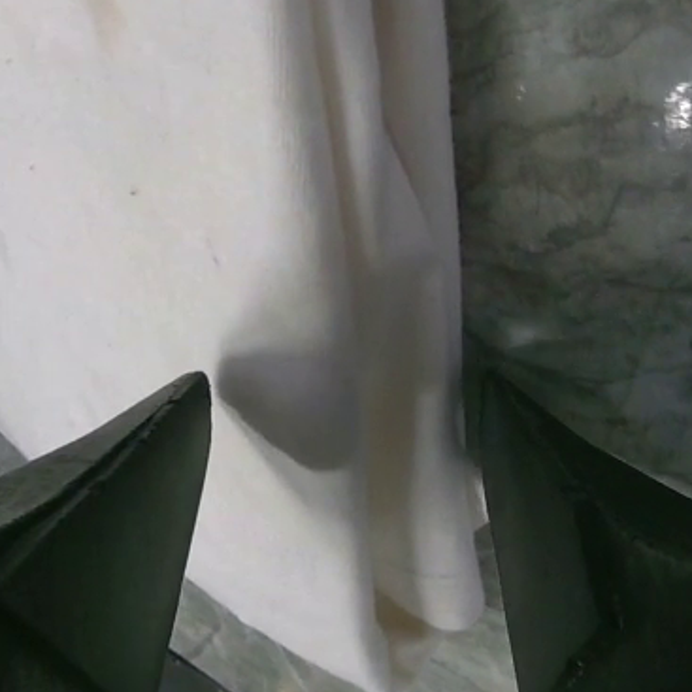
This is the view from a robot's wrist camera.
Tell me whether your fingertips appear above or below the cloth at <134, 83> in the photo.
below
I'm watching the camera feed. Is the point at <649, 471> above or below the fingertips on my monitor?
below
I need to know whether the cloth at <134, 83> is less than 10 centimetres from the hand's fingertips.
yes
